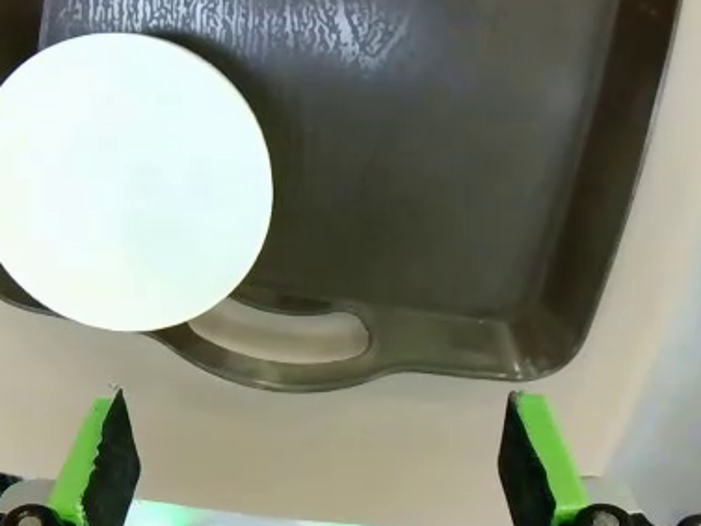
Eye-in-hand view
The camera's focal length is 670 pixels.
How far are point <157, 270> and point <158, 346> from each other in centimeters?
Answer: 8.9cm
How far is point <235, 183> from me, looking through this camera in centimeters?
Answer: 23.3cm
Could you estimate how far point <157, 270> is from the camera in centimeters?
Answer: 24.2cm
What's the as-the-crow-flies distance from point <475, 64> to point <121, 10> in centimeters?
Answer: 15.2cm
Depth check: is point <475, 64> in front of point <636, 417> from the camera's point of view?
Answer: yes
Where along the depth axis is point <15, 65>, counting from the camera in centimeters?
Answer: 24.7cm
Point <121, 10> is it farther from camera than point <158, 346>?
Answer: no
